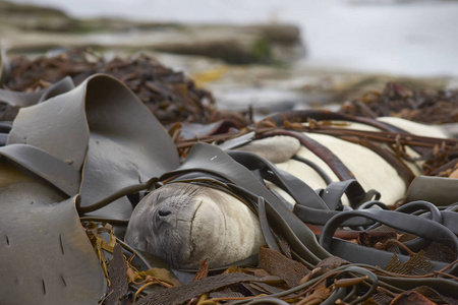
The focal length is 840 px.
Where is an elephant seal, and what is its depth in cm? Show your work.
Pixel: (232, 222)
Opposite edges: (128, 243), (443, 130)
Size in the image = sqrt((443 - 128)^2 + (243 - 130)^2) = 335 px
Actual size ≈ 100.0 cm
Depth = focal length * actual size / size in the image = 840 * 100.0 / 335 = 250.7 cm
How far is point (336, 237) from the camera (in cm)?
256.5
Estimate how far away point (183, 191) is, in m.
2.532
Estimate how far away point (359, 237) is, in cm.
254.6
